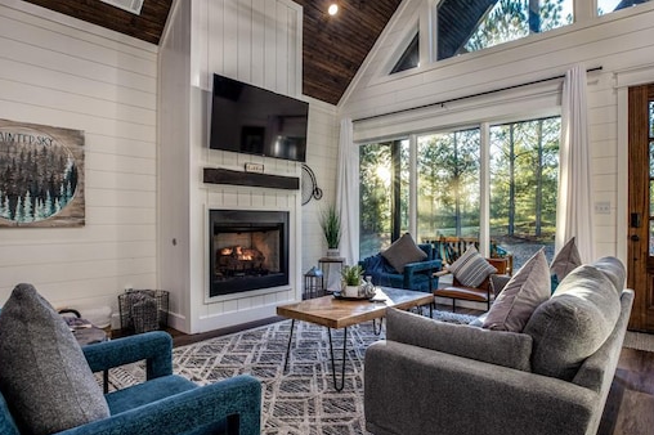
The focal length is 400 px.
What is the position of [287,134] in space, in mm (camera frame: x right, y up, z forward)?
(-450, 970, 4736)

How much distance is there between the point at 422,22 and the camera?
17.7 ft

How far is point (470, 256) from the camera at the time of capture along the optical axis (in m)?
4.15

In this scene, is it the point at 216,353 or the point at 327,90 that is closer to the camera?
the point at 216,353

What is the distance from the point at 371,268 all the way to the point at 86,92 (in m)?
3.52

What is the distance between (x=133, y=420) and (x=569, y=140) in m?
4.43

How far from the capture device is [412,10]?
5.51 metres

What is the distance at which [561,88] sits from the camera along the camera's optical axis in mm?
4172

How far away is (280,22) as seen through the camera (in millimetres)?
4771

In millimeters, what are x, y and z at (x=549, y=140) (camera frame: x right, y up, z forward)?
(2560, 881, 4473)

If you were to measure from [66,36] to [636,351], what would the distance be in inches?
233

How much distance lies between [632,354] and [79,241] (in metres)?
5.13

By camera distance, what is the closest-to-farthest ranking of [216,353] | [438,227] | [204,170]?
[216,353], [204,170], [438,227]

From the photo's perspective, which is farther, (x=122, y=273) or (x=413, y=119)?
(x=413, y=119)

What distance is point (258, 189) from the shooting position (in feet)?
15.0

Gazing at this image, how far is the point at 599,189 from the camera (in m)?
3.95

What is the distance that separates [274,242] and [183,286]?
1143mm

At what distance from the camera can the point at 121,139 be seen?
14.1 feet

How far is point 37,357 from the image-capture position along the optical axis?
3.48 feet

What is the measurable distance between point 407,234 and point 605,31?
3.00 m

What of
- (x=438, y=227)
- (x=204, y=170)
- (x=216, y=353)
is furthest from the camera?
(x=438, y=227)

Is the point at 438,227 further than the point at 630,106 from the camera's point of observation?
Yes

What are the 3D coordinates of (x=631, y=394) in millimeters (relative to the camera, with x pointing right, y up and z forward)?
(2004, -1165, 2502)
